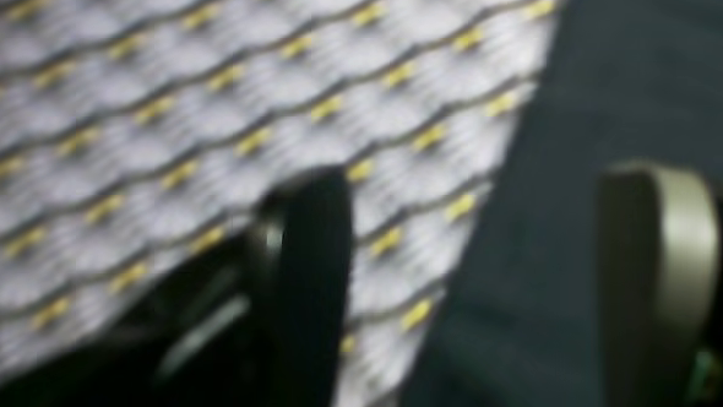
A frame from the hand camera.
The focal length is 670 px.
Point 276,151 lies at roughly 24.1cm from the camera.
The z-distance from the camera to point 54,37 is 26.8cm.
Point 526,224 lies at roughly 21.5cm from the camera.
In this photo, of point 53,278 and point 445,387, the one closer to the camera is point 445,387.
